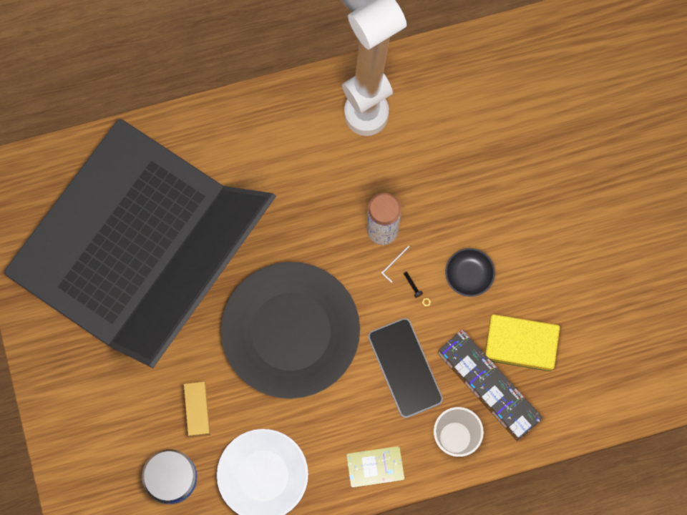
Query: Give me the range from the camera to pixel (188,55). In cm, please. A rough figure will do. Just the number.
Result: 355
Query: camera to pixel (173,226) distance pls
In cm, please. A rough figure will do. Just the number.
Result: 247
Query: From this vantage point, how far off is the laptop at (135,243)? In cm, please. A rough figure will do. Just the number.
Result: 246
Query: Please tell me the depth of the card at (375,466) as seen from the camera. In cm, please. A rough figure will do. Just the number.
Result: 238
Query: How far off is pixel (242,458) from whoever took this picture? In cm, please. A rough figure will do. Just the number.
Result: 238
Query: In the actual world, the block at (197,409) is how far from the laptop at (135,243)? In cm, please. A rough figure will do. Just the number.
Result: 30
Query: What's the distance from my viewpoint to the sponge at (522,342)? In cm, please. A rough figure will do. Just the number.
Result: 240
